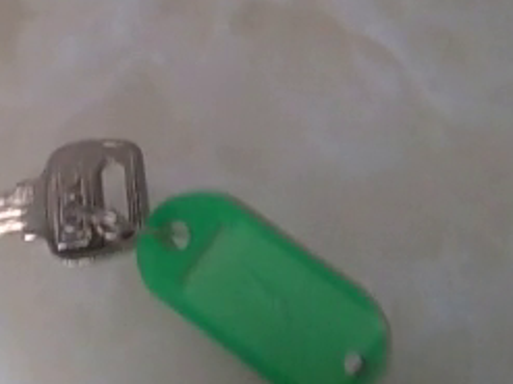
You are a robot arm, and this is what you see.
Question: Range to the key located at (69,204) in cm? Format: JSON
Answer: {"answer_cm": 16.3}

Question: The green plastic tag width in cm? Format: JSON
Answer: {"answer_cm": 2.2}

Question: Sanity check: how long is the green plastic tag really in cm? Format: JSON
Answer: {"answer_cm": 4.9}

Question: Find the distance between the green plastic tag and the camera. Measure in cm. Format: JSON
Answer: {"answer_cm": 14.4}

